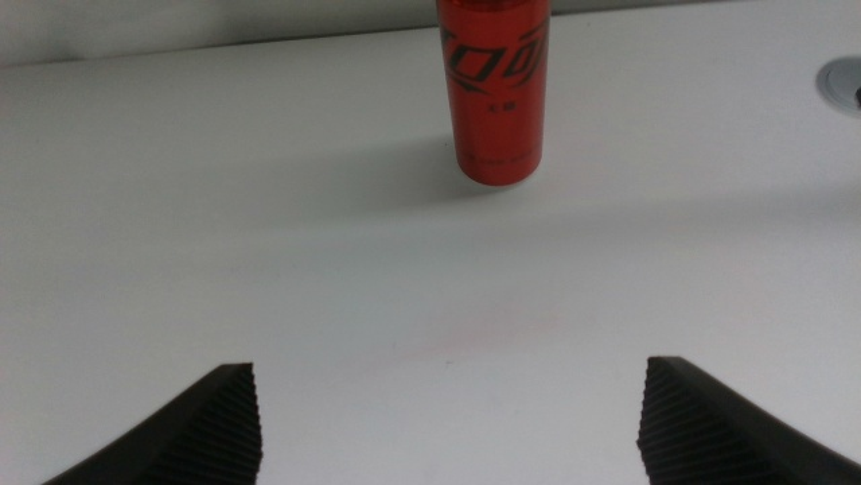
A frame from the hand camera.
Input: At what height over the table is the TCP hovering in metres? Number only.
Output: 0.194
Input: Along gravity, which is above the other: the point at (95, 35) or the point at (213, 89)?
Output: point at (95, 35)
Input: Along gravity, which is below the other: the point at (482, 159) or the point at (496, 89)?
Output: point at (482, 159)
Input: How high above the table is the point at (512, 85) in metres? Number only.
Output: 0.091
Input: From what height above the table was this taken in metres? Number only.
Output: 0.311
